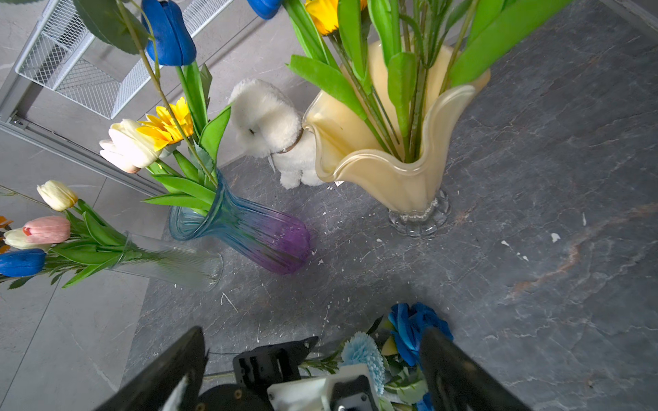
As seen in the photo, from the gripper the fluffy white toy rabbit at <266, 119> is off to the left.
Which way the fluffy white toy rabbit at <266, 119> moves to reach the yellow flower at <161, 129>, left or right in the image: left.
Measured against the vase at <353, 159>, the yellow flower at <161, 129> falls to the left in the image.
